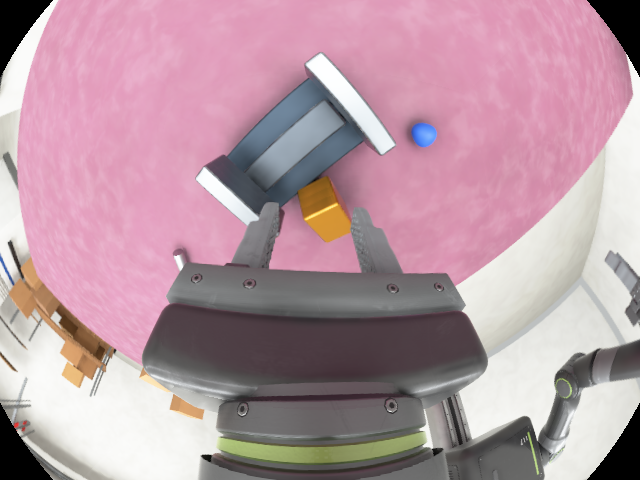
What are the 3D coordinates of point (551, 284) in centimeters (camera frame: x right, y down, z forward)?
(363.8, 69.9, 193.3)

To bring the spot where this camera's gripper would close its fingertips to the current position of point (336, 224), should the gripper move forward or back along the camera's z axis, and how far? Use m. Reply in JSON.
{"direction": "forward", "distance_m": 0.069}

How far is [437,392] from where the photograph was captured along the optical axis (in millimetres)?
46

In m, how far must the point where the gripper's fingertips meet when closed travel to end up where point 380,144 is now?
0.076

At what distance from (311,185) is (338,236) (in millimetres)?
67

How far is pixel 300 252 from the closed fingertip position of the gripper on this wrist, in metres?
0.163

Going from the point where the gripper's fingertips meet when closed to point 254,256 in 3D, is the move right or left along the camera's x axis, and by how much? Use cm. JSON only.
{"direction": "left", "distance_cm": 2.9}

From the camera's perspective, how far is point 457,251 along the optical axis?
1.080 ft

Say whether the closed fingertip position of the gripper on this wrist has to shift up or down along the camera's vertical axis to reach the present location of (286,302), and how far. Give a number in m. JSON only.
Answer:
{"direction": "down", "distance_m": 0.038}

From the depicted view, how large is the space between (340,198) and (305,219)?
0.053 metres

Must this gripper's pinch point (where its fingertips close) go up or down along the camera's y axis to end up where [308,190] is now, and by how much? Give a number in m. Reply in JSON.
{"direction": "up", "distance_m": 0.035}

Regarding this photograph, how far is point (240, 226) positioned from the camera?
291mm

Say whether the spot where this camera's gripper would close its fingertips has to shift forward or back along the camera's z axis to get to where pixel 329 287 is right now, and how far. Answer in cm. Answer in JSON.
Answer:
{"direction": "back", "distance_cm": 9.0}

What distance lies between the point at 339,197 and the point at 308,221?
0.047 metres

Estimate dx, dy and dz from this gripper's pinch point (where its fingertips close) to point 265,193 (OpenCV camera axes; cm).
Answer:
(-5.5, -3.1, 5.9)

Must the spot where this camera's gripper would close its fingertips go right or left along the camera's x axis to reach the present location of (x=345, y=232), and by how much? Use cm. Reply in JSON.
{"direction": "right", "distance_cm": 3.3}

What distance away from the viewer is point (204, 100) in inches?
7.52

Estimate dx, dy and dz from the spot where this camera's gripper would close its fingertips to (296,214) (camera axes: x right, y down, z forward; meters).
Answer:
(-0.028, -0.016, 0.121)

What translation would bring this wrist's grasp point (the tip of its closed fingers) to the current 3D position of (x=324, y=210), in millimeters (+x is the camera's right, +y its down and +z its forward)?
(8, -11, 46)

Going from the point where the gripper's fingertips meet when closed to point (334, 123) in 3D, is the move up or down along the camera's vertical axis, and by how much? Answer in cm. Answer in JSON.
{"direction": "up", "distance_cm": 9.7}
